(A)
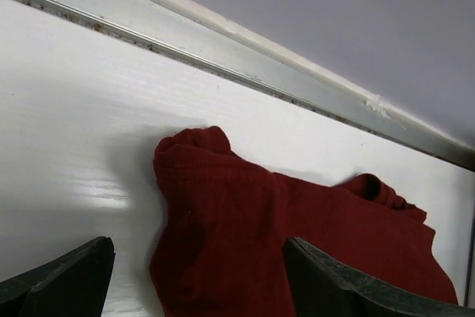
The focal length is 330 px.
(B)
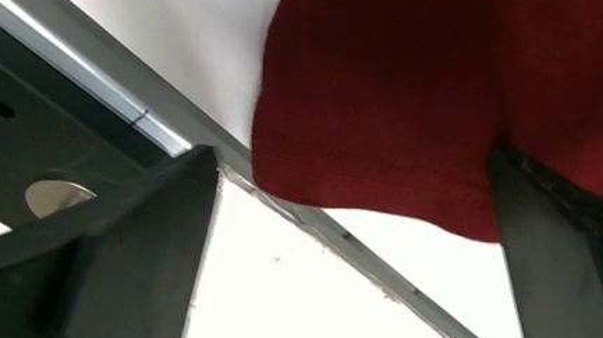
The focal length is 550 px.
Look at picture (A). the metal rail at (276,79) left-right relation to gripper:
Right
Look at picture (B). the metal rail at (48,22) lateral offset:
Left 0.082m
